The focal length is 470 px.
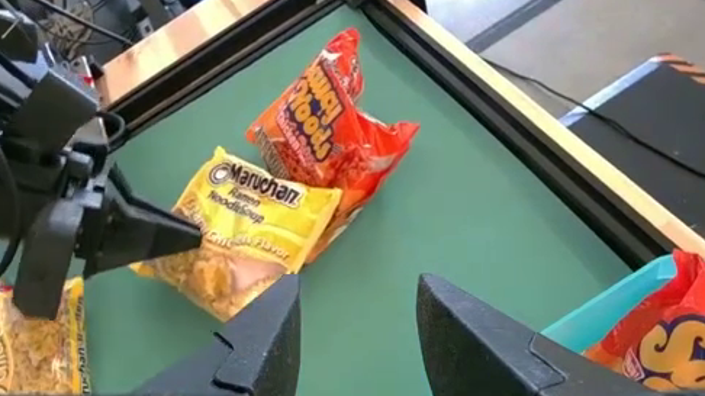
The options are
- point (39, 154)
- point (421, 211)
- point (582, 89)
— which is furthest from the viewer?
point (582, 89)

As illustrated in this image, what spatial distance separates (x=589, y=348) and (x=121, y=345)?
1.045 ft

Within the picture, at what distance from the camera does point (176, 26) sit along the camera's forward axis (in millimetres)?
567

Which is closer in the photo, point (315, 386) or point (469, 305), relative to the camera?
point (469, 305)

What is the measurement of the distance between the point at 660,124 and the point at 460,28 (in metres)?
0.726

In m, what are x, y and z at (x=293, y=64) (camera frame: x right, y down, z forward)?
(-0.057, -0.128, 0.460)

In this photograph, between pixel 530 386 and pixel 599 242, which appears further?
pixel 599 242

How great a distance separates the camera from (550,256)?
0.296 m

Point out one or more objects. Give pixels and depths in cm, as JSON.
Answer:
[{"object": "red packet", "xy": [321, 121], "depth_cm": 33.9}]

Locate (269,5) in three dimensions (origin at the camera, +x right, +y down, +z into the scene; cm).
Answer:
(-9.2, -21.0, 52.0)

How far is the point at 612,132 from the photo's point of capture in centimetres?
125.7

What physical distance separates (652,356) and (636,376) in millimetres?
12

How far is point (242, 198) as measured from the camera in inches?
13.41

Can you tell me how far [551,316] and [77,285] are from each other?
1.192 feet

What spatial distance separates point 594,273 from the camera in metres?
0.284

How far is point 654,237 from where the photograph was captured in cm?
27.1

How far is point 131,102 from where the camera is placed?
0.485 metres

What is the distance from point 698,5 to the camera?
1444 millimetres
